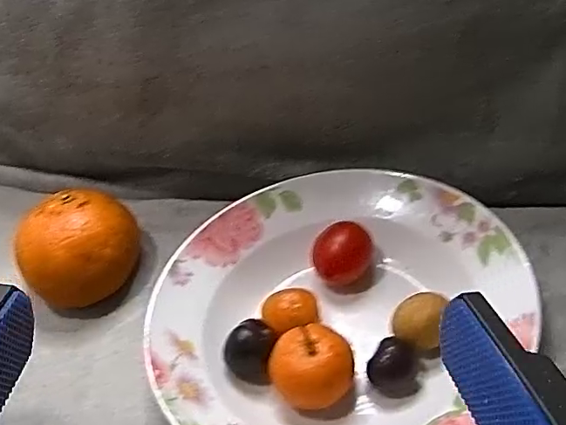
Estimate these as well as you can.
Is the tomato at (344, 252) narrow enough to fit in a gripper that opens to 2cm?
Answer:
Nope.
Keeping the plate at (518, 285) where it is, which way must the tomato at (344, 252) be moved to reach it, right or left?
Answer:
right
Taking the kiwi-like fruit at (419, 320) as the reference point, is the plate at (518, 285) to the right or to the left in the picture?
Answer:
right
To get to the kiwi-like fruit at (419, 320), does the tomato at (344, 252) need to travel up or down in the frame?
Answer:
down
